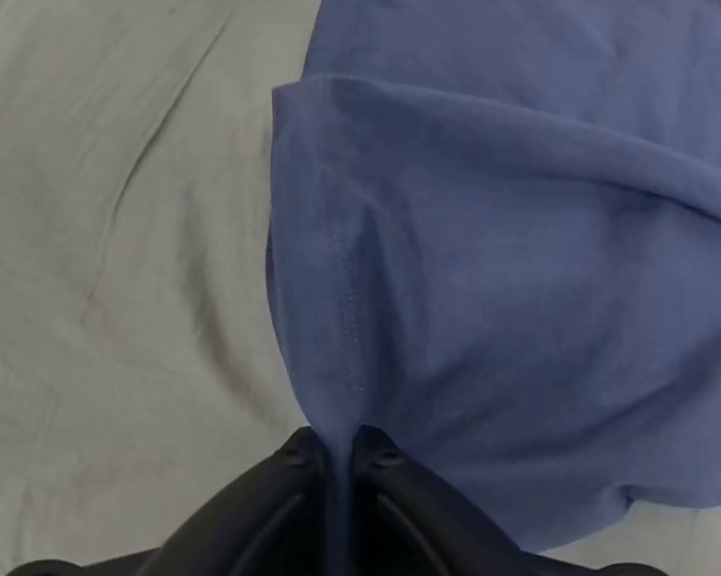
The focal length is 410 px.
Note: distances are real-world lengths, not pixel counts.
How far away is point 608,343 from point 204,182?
0.150 metres

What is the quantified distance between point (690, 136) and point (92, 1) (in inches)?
13.44

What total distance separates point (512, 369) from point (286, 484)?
0.074 m

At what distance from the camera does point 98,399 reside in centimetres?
11.5

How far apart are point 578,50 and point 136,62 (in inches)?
8.25

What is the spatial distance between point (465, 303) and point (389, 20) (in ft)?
0.426

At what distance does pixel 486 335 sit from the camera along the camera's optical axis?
119 millimetres

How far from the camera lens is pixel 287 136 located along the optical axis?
0.130m

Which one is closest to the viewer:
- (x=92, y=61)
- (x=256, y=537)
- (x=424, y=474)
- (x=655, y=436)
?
(x=256, y=537)

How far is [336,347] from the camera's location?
0.111m

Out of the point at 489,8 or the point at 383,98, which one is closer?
the point at 383,98

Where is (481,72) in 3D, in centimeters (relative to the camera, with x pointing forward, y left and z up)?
(14.6, -5.0, 8.7)

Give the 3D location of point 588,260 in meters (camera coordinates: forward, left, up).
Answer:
(0.125, -0.077, 0.008)

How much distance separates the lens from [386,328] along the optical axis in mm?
119

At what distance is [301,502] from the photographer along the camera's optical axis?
0.259 ft

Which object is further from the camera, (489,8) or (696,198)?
(489,8)

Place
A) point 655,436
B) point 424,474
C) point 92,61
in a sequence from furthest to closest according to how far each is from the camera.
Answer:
point 92,61, point 655,436, point 424,474

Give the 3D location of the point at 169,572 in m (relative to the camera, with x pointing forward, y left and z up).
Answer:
(0.050, 0.029, -0.046)

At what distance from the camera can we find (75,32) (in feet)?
0.546

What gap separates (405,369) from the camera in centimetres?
11.8

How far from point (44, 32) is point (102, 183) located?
153 mm

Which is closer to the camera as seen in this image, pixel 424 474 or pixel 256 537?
pixel 256 537

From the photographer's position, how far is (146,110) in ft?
0.482
